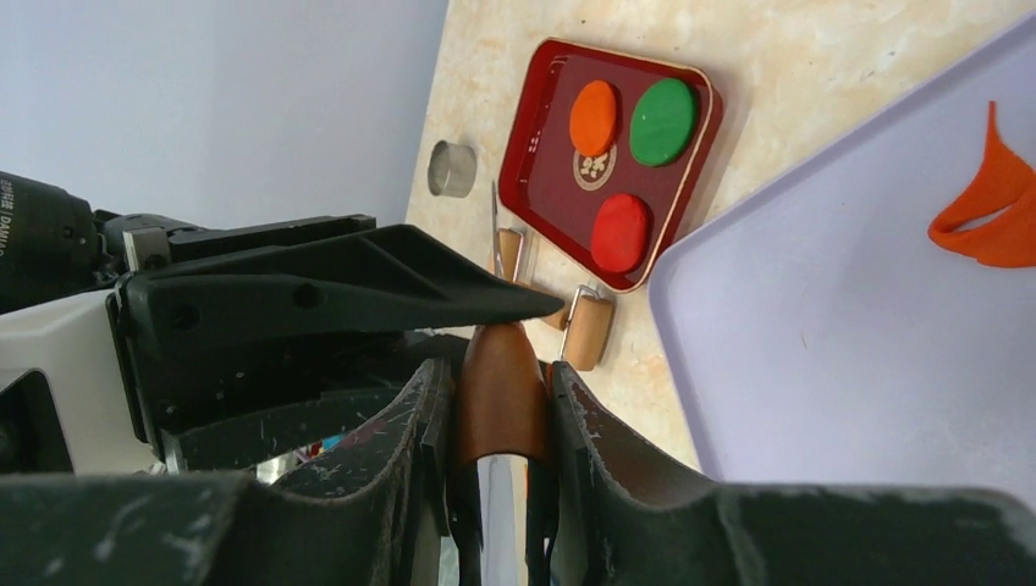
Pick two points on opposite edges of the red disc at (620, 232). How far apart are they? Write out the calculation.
Physical size ≈ 6.4 cm
Edge pixels: (612, 274), (629, 195)
Size in pixels = sqrt((629 - 612)^2 + (274 - 195)^2) = 81 px
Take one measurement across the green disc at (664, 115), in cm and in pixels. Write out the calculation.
Physical size ≈ 6.4 cm
Edge pixels: (649, 167), (676, 78)
Size in pixels = sqrt((676 - 649)^2 + (167 - 78)^2) = 93 px
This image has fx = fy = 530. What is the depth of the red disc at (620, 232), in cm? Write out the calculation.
Depth = focal length * physical size / size in pixels = 530 * 6.4 / 81 = 41.9 cm
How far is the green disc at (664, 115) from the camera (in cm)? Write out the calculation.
Depth = focal length * physical size / size in pixels = 530 * 6.4 / 93 = 36.5 cm
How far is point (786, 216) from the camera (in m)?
0.315
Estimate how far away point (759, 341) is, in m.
0.327
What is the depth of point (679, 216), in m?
0.380
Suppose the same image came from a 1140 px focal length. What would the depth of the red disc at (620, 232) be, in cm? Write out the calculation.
Depth = focal length * physical size / size in pixels = 1140 * 6.4 / 81 = 90.1 cm
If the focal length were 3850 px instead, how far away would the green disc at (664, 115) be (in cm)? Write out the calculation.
Depth = focal length * physical size / size in pixels = 3850 * 6.4 / 93 = 264.9 cm
